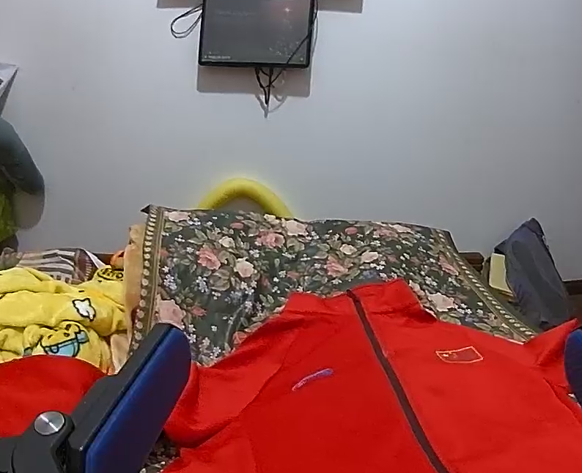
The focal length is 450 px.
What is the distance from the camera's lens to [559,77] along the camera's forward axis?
1.54 meters

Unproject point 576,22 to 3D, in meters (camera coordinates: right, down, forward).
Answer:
(1.176, -0.907, 1.457)

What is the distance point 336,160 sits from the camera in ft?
5.45

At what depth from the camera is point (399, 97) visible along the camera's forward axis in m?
1.58

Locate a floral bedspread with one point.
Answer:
(302, 248)

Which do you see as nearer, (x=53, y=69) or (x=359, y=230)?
(x=359, y=230)

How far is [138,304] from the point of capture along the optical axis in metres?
0.72

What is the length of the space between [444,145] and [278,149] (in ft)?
2.09

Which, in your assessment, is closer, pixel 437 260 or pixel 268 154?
pixel 437 260

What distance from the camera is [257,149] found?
1644 millimetres

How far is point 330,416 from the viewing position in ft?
1.61

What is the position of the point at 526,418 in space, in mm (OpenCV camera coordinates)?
(258, 216, 433)

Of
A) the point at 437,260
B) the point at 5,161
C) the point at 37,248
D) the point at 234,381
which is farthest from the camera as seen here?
the point at 37,248

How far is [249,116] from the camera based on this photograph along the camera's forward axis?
160.1 centimetres

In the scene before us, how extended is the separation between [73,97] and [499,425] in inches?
68.30

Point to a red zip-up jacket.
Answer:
(376, 460)

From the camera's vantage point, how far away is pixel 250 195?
1.68m

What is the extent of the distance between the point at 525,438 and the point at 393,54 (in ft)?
4.73

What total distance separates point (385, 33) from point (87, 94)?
1.16m
